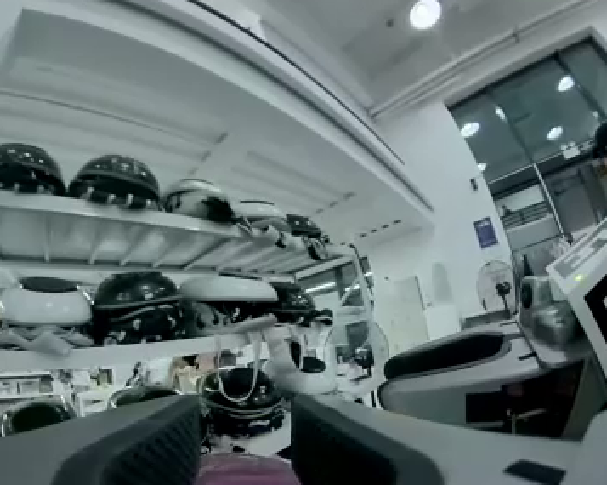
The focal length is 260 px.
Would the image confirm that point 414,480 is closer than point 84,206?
Yes

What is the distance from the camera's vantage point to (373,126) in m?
5.079

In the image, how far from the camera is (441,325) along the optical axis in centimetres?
395.2

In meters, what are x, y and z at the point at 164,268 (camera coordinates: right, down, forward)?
(-0.756, 0.132, 1.261)

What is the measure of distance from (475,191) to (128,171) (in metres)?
5.032

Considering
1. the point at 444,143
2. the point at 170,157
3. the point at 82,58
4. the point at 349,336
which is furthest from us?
the point at 349,336

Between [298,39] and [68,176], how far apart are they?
11.626 feet

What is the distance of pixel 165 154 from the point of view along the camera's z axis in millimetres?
1808

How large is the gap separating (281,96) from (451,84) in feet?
14.990

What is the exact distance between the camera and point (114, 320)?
0.593 m

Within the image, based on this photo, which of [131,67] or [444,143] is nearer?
[131,67]

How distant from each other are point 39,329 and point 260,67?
5.560 feet

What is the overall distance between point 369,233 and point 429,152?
6.228ft

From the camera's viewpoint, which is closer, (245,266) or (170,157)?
(245,266)

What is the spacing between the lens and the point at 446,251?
435.1 cm

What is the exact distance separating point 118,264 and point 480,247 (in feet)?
16.029

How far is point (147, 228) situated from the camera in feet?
2.612

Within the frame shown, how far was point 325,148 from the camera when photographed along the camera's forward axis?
6.352ft

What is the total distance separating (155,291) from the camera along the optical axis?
66.6 cm

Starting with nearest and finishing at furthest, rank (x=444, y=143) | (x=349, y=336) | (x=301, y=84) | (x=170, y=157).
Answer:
(x=301, y=84) → (x=170, y=157) → (x=444, y=143) → (x=349, y=336)

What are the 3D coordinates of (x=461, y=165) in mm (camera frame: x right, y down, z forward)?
(2830, -1368, 4388)

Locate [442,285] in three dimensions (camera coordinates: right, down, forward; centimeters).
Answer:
(237.6, 67.0, 424.1)

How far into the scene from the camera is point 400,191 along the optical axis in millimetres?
3087
